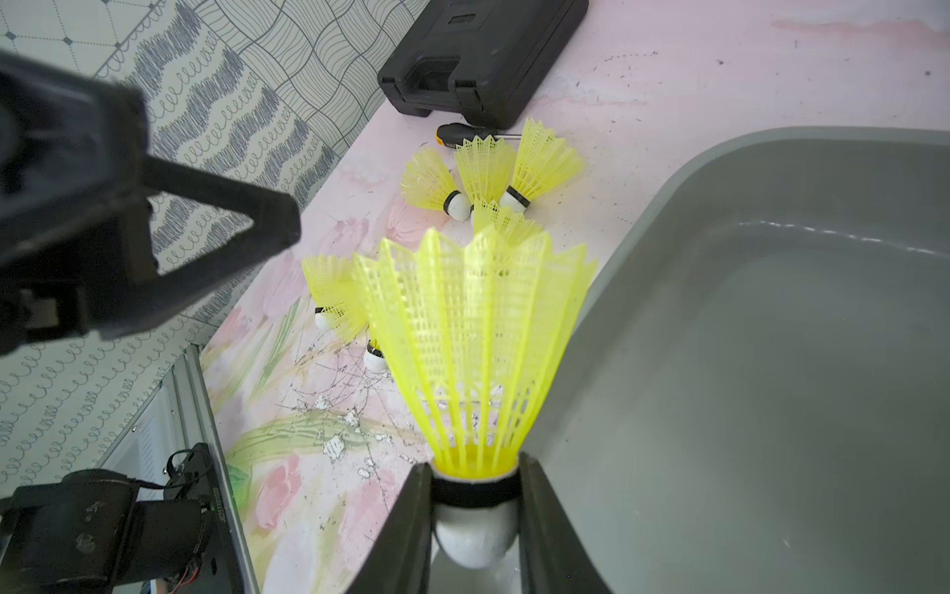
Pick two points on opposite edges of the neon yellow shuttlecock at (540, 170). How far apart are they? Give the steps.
Physical size ~ 5.0 cm
Opposite edges: (515, 162), (568, 179)
Size in pixels = sqrt((568 - 515)**2 + (179 - 162)**2) = 56 px
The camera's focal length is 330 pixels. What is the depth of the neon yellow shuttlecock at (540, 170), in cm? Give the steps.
Depth = focal length * physical size / size in pixels = 330 * 5.0 / 56 = 29.5 cm
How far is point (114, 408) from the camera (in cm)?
52.3
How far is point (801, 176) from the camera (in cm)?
18.8
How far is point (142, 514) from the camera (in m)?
0.312
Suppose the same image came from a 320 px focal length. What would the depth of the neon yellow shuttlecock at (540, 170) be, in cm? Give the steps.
Depth = focal length * physical size / size in pixels = 320 * 5.0 / 56 = 28.6 cm
